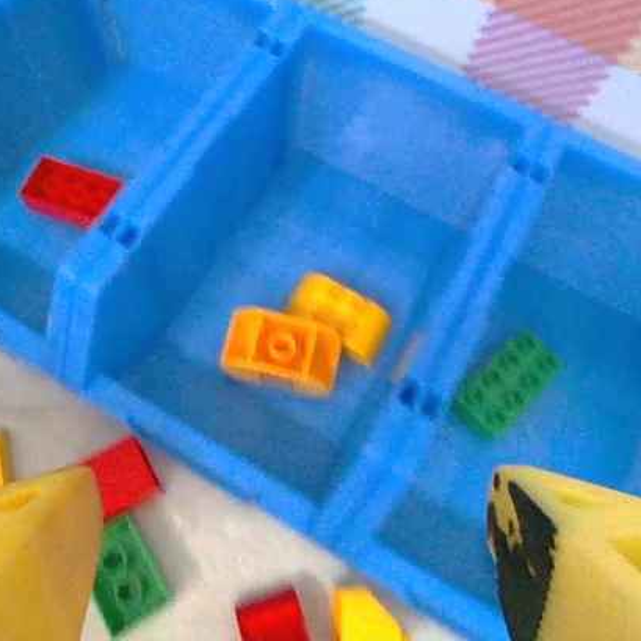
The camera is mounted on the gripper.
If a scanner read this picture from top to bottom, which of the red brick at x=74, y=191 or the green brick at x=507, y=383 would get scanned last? The green brick
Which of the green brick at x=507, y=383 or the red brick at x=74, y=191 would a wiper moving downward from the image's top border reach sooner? The red brick
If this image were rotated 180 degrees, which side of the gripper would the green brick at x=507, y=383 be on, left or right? Left
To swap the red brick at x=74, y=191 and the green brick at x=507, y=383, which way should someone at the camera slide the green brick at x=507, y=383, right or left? Left
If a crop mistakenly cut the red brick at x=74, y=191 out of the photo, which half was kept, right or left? Right
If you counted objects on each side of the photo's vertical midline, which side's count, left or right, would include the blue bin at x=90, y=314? Left
